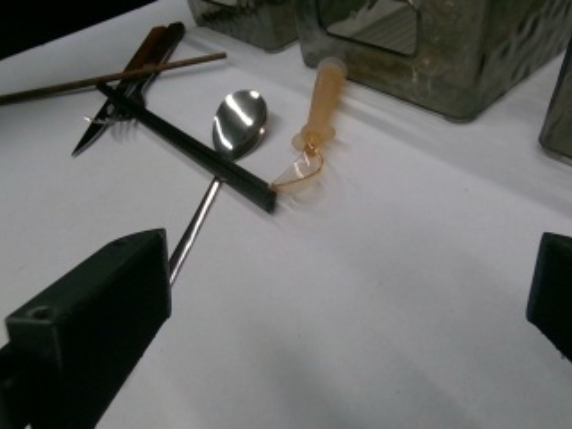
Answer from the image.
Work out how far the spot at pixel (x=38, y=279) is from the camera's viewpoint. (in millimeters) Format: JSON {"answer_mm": 206}
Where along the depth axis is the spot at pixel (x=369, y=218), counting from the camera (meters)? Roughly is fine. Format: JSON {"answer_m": 0.18}
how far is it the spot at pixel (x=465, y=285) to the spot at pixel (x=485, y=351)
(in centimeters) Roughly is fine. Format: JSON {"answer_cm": 3}
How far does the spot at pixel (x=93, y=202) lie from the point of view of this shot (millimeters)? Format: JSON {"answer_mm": 241}
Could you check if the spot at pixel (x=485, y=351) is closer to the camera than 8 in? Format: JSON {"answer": true}
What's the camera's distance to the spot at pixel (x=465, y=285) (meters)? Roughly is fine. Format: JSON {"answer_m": 0.15}
